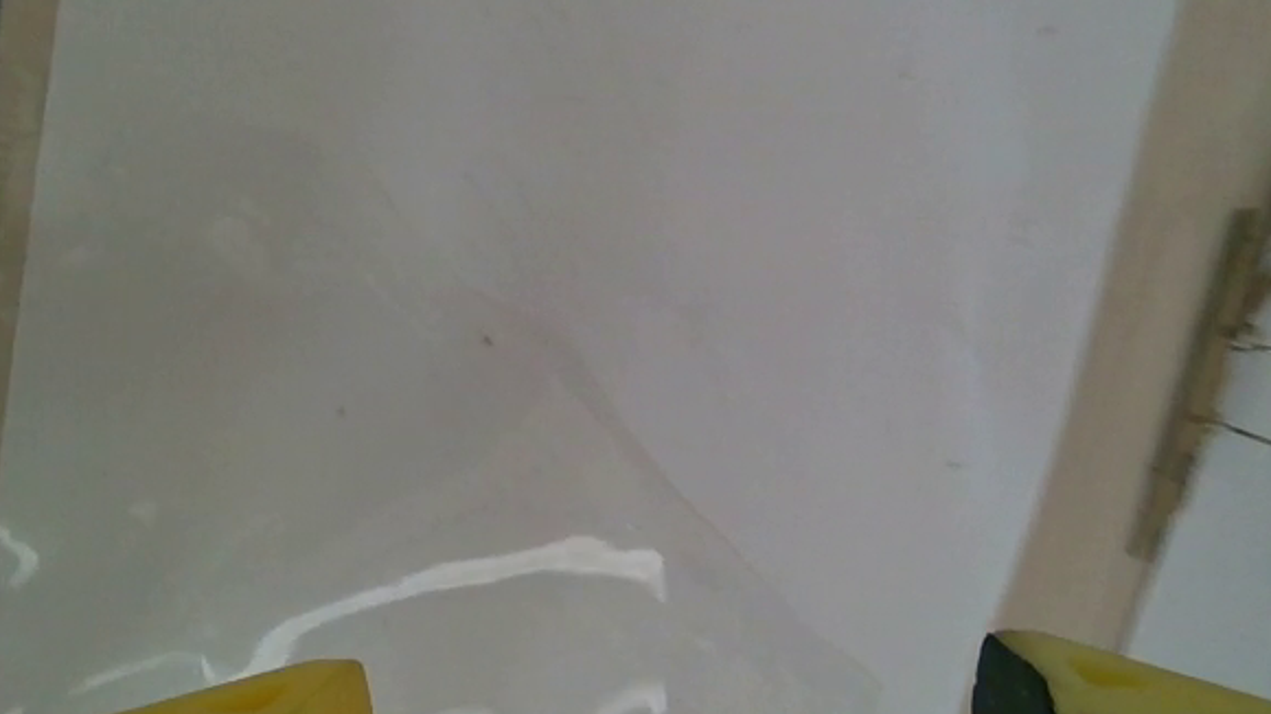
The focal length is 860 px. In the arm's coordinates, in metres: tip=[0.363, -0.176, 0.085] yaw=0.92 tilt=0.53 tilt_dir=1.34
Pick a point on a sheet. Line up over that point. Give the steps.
Sheet: at (630, 139)
Spot straight below the gripper: (486, 468)
Gap right in the image ≈ 0.030 m
Gap up in the image ≈ 0.058 m
Image right, in the arm's axes = (cos(yaw), sin(yaw)) = (cos(0.92), sin(0.92)) = (0.606, 0.796)
Image up, in the arm's axes = (-sin(yaw), cos(yaw)) = (-0.796, 0.606)
Move = gap right * image right + gap up * image up = 0.030 * (0.606, 0.796) + 0.058 * (-0.796, 0.606) = (-0.028, 0.059) m
New position = tip + move = (0.363, -0.176) + (-0.028, 0.059) = (0.335, -0.117) m
Length of the move = sqrt((-0.028)^2 + 0.059^2) = 0.065 m
Lined up already (within 0.02 m)? 0.065 >= 0.02, so no
